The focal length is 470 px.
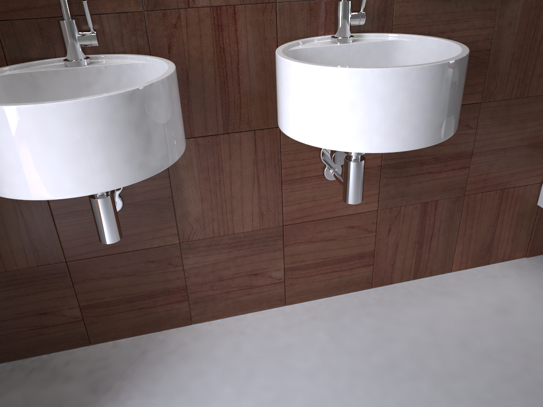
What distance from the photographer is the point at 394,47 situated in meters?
1.19

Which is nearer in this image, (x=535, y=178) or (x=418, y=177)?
(x=418, y=177)

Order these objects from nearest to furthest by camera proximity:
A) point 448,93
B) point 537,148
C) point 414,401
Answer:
point 448,93, point 414,401, point 537,148

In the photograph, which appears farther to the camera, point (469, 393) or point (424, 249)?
point (424, 249)

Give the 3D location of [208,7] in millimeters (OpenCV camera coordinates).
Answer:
(-150, -464, 1113)

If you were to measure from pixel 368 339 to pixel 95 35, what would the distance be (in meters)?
1.12

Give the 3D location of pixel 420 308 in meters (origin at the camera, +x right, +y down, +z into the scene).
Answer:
(0.49, 0.35, 1.56)

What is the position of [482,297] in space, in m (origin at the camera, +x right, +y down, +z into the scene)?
(0.72, 0.32, 1.60)

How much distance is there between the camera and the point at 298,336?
4.82 ft

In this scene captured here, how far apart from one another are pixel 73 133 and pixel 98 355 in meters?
0.91

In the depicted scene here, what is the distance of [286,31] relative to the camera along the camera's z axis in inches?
46.5

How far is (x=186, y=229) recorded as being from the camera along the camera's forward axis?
1.37 metres

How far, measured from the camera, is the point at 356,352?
140 cm

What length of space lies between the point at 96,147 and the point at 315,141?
43cm

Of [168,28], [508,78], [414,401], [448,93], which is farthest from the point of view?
[508,78]

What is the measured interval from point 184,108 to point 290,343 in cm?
77

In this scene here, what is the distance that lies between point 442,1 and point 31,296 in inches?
54.9

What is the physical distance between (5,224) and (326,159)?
2.90ft

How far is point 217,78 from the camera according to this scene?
1192mm

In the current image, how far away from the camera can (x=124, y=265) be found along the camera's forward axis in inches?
53.9

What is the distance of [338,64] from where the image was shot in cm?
117

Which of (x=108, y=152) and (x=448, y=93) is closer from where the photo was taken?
(x=108, y=152)

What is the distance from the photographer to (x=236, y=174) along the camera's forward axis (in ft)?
4.36
